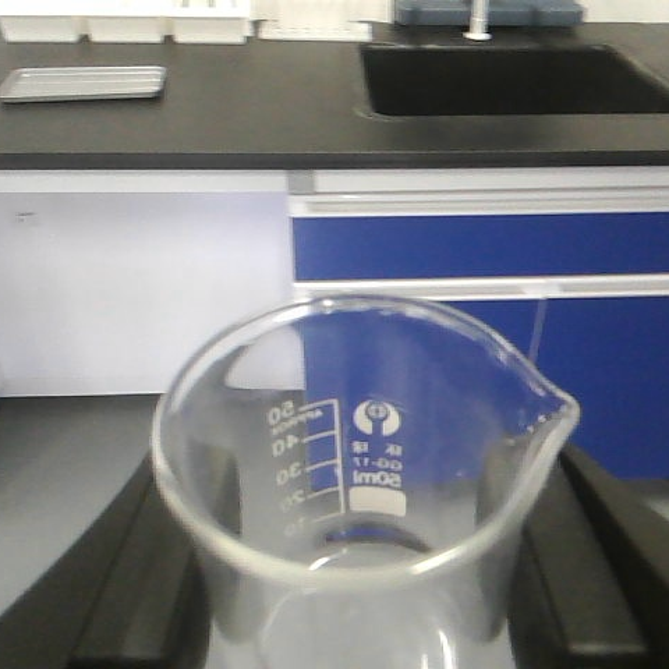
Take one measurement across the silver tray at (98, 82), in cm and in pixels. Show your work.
True span ≈ 24.6 cm
Edge pixels: (0, 86), (163, 80)
Apparent span = √((163 − 0)² + (86 − 80)²) = 163 px
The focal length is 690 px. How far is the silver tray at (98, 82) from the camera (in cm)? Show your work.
Distance = focal length × true span ÷ apparent span = 690 × 24.6 ÷ 163 = 104.1 cm
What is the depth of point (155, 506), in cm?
9.3
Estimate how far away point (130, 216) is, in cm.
132.5
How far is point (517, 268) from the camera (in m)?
1.04
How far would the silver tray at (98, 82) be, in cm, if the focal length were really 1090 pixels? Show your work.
Distance = focal length × true span ÷ apparent span = 1090 × 24.6 ÷ 163 = 164.5 cm
